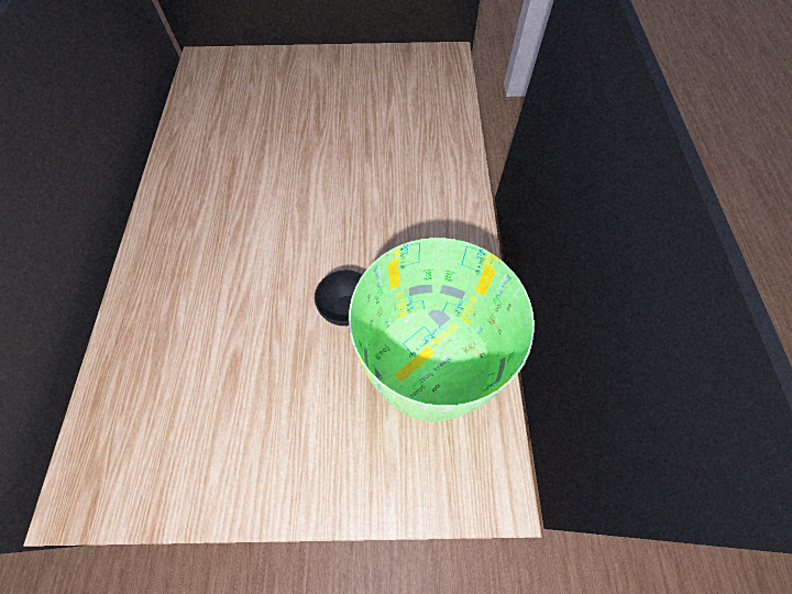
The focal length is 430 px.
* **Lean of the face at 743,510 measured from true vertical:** 0 degrees
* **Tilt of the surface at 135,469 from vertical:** 90 degrees
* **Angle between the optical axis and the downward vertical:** 27 degrees
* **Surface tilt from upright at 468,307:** 9 degrees
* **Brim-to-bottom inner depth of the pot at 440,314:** 20.2 centimeters
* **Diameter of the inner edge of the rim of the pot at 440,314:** 24.6 centimeters
